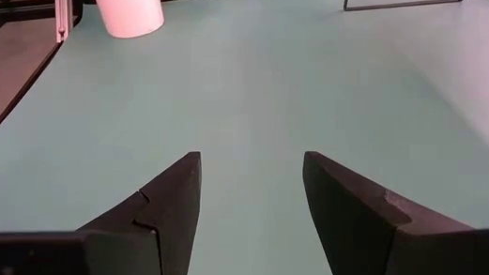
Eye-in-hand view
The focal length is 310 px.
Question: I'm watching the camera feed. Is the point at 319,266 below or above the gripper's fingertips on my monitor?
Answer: below

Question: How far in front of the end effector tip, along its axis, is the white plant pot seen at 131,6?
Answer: 395 mm

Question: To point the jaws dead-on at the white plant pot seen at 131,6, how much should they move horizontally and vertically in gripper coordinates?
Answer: 160 mm left, 50 mm up

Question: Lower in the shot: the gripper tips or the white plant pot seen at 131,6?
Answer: the gripper tips

